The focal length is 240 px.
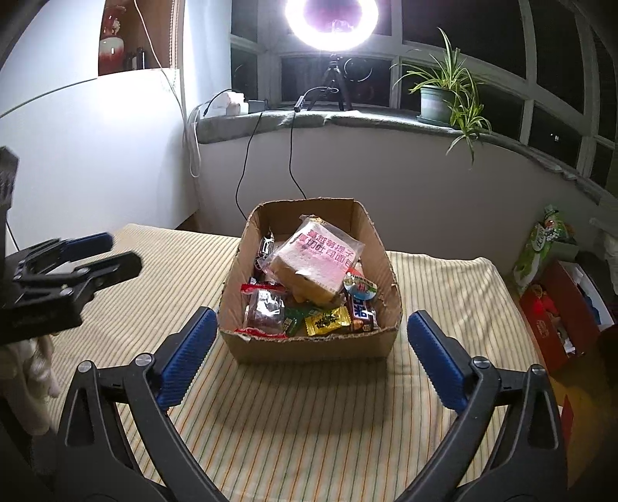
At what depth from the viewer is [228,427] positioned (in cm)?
16.0

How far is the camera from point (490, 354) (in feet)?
0.664

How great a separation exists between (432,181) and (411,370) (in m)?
0.518

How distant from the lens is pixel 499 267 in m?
0.640

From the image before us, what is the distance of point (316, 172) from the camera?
0.631 meters

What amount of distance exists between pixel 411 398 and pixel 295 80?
4.906 feet

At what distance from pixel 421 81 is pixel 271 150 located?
979 mm

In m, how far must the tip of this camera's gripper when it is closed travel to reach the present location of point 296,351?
0.086

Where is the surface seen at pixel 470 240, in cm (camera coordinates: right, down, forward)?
(49.9, -1.1, 62.3)

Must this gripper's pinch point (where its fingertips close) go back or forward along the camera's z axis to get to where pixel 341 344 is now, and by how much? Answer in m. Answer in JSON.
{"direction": "forward", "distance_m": 0.057}

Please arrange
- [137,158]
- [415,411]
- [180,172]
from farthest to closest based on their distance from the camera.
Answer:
[180,172]
[137,158]
[415,411]

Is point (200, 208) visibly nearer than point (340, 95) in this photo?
No

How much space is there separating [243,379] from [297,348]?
2.98 inches

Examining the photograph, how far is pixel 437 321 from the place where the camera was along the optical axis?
258mm

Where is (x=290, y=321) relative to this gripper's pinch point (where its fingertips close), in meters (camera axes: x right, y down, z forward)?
(-0.023, 0.048, 0.122)

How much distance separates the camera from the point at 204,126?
24.52 inches

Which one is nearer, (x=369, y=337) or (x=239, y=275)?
(x=369, y=337)

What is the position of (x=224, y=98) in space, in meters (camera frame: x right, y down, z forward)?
(-0.252, -0.427, 0.572)

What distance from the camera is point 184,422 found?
0.510ft

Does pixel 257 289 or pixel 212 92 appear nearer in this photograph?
pixel 257 289

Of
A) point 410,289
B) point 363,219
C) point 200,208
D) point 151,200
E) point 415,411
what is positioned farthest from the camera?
point 200,208

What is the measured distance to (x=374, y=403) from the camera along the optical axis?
7.15 inches

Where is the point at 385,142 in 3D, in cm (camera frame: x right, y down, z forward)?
(19.0, -25.7, 54.7)

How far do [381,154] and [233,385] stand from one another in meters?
0.584

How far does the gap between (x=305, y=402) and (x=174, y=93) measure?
0.825 meters

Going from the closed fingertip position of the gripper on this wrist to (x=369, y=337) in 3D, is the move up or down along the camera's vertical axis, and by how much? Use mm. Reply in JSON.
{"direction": "down", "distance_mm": 40}

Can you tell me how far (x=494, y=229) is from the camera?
0.579m
